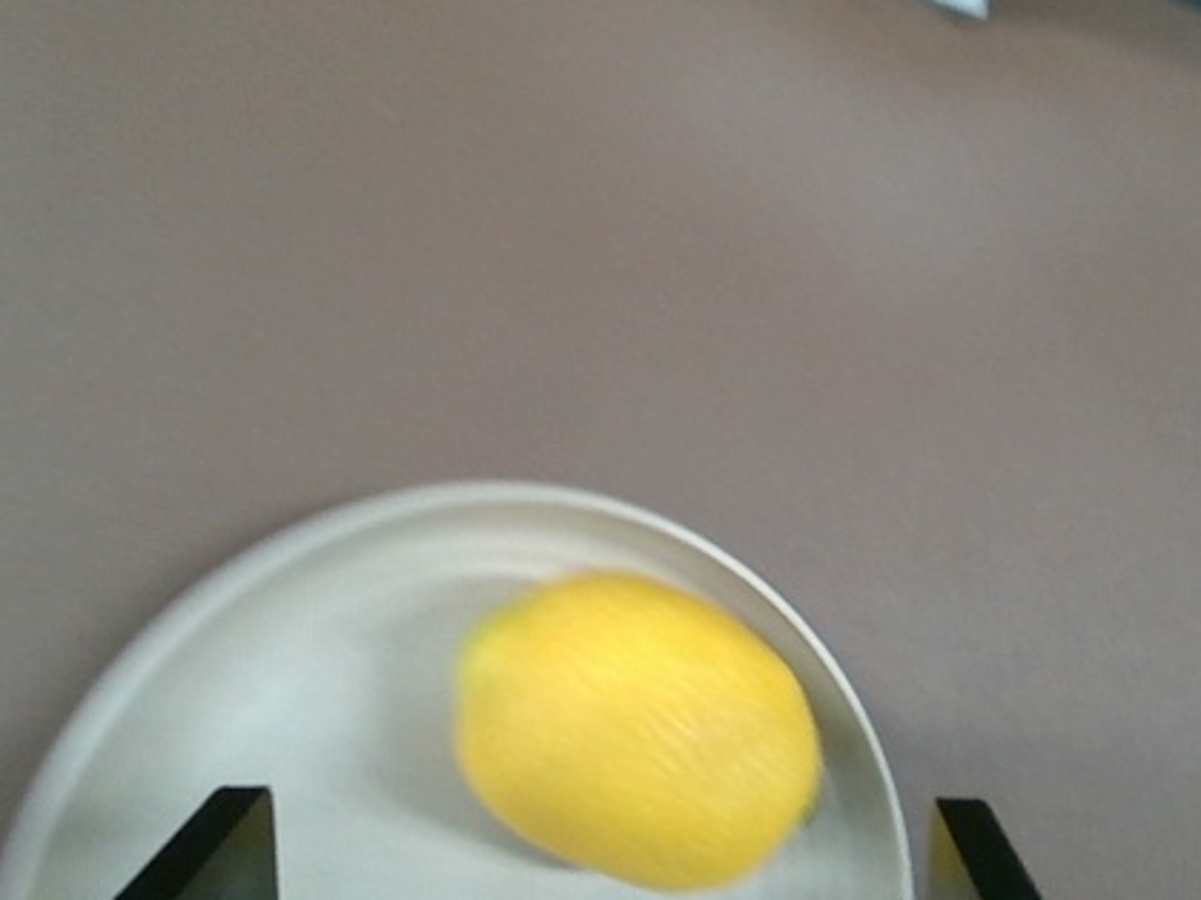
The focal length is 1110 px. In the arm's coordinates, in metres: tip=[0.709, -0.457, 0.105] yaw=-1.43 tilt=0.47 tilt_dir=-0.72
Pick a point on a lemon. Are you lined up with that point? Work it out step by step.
Lemon: at (637, 735)
Going straight down, the gripper lands at: (524, 812)
Gap right in the picture ≈ 0.018 m
Gap up in the picture ≈ 0.014 m
Picture right, in the arm's axes = (cos(yaw), sin(yaw)) = (cos(-1.43), sin(-1.43)) = (0.140, -0.990)
Picture up, in the arm's axes = (-sin(yaw), cos(yaw)) = (0.990, 0.140)
Move = gap right · picture right + gap up · picture up = 0.018 · (0.140, -0.990) + 0.014 · (0.990, 0.140) = (0.016, -0.016) m
Target = tip + move = (0.709, -0.457) + (0.016, -0.016) = (0.725, -0.473) m
Length of the move = √(0.016² + (-0.016)²) = 0.023 m
Lined up (within 0.02 m)? 0.023 ≥ 0.02, so no
